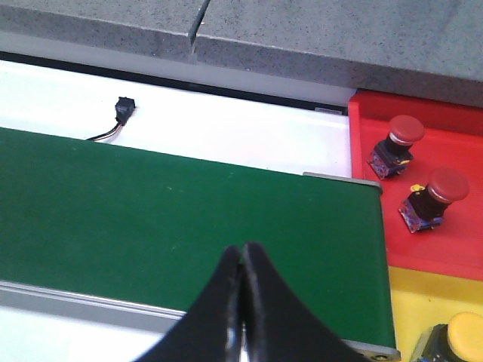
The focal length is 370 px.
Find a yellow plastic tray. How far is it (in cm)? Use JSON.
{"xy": [426, 298], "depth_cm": 36.7}
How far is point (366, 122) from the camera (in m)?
0.513
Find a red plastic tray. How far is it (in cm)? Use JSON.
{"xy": [450, 249], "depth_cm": 40.1}
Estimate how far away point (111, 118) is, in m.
0.488
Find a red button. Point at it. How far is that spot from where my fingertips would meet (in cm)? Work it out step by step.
Where the fingertips would meet: at (248, 274), depth ≈ 11.7 cm
Red button: at (406, 127), depth ≈ 40.4 cm
Ahead = object depth - fingertip depth = 40.4 - 11.7 = 28.7 cm
Right of the fingertips ≈ 17.8 cm
Down from the fingertips ≈ -8.0 cm
Distance = sqrt(ahead^2 + right^2 + down^2) = sqrt(28.7^2 + 17.8^2 + (-8.0)^2) = 34.7 cm
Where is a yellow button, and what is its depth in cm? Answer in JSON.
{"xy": [465, 326], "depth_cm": 27.9}
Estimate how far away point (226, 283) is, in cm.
8.7
